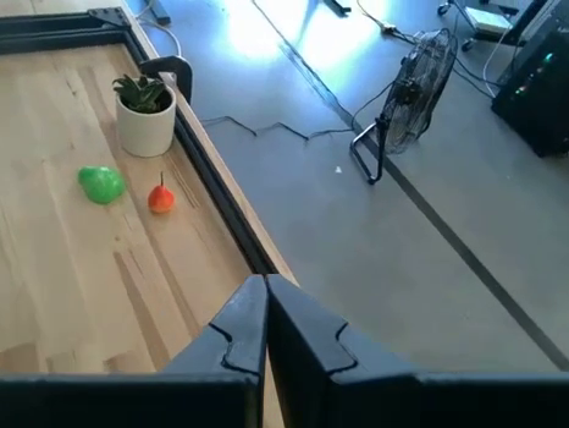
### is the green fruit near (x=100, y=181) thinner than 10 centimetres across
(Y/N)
Y

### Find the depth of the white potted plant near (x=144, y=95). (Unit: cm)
Approximately 49.4 centimetres

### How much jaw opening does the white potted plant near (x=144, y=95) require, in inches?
Approximately 2.8 inches

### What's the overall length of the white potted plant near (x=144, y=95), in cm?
Approximately 10.4 centimetres

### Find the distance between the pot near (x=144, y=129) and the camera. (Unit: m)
Approximately 0.499 metres

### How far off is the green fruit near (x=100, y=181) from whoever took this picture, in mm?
Approximately 479 millimetres

